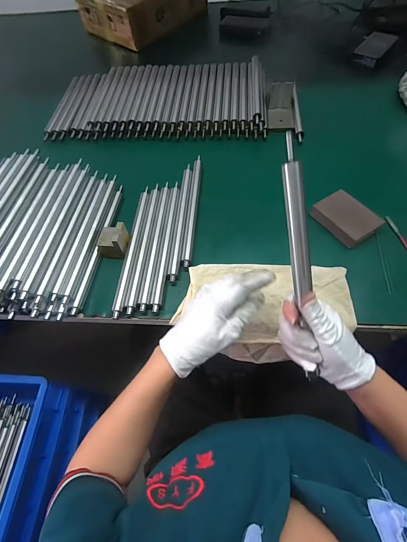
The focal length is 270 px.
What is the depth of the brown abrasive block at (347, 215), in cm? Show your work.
Edges: (323, 198), (368, 237)
True span ≈ 10.4 cm
Span in pixels = √((368 - 323)² + (237 - 198)²) = 60 px
Depth = focal length × true span / span in pixels = 270 × 10.4 / 60 = 46.8 cm
